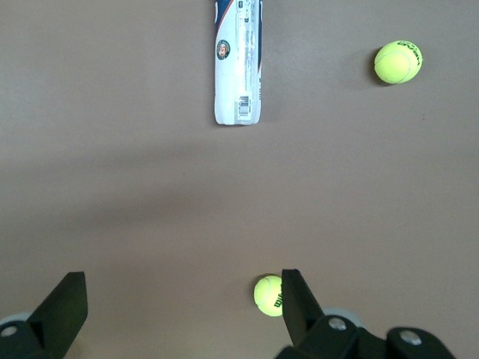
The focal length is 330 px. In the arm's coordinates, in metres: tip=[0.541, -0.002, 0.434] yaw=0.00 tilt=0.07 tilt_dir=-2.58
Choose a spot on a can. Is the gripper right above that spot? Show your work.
Can: at (239, 0)
Spot straight below the gripper: (212, 149)
Gap right in the picture ≈ 0.045 m
Gap up in the picture ≈ 0.235 m
Picture right, in the arm's axes = (cos(yaw), sin(yaw)) = (cos(0.00), sin(0.00)) = (1.000, 0.000)
Picture up, in the arm's axes = (-sin(yaw), cos(yaw)) = (0.000, 1.000)
Move = gap right · picture right + gap up · picture up = 0.045 · (1.000, 0.000) + 0.235 · (0.000, 1.000) = (0.045, 0.235) m
Goal = tip + move = (0.541, -0.002) + (0.045, 0.235) = (0.586, 0.233) m
Length of the move = √(0.045² + 0.235²) = 0.239 m
Lined up (within 0.02 m)? 0.239 ≥ 0.02, so no
